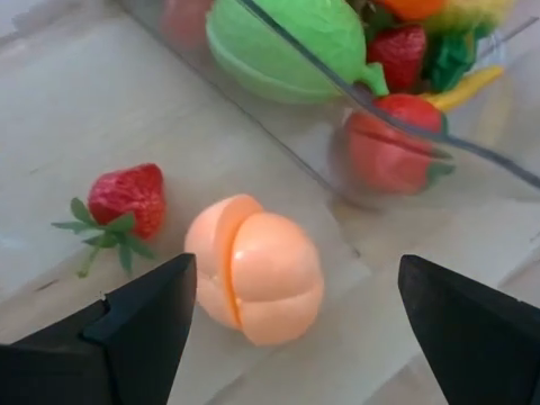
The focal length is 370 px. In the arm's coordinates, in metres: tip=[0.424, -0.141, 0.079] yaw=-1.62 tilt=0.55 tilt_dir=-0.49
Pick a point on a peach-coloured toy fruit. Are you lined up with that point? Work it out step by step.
Peach-coloured toy fruit: at (254, 249)
Going straight down, the gripper lands at: (275, 267)
Gap right in the image: about -0.007 m
Gap up in the image: about 0.008 m
Image right, in the arm's axes = (cos(yaw), sin(yaw)) = (cos(-1.62), sin(-1.62)) = (-0.049, -0.999)
Image up, in the arm's axes = (-sin(yaw), cos(yaw)) = (0.999, -0.049)
Move = gap right * image right + gap up * image up = -0.007 * (-0.049, -0.999) + 0.008 * (0.999, -0.049) = (0.008, 0.007) m
Goal = tip + move = (0.424, -0.141) + (0.008, 0.007) = (0.432, -0.134) m
Length of the move = sqrt(0.008^2 + 0.007^2) = 0.011 m
Lined up (within 0.02 m)? 0.011 < 0.02, so yes
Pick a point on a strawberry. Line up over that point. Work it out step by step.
Strawberry: at (124, 213)
Going straight down, the gripper lands at: (275, 267)
Gap right in the image: about -0.055 m
Gap up in the image: about 0.021 m
Image right, in the arm's axes = (cos(yaw), sin(yaw)) = (cos(-1.62), sin(-1.62)) = (-0.049, -0.999)
Image up, in the arm's axes = (-sin(yaw), cos(yaw)) = (0.999, -0.049)
Move = gap right * image right + gap up * image up = -0.055 * (-0.049, -0.999) + 0.021 * (0.999, -0.049) = (0.024, 0.054) m
Goal = tip + move = (0.424, -0.141) + (0.024, 0.054) = (0.448, -0.087) m
Length of the move = sqrt(0.024^2 + 0.054^2) = 0.059 m
Lined up to begin with (within 0.02 m)? 0.059 >= 0.02, so no
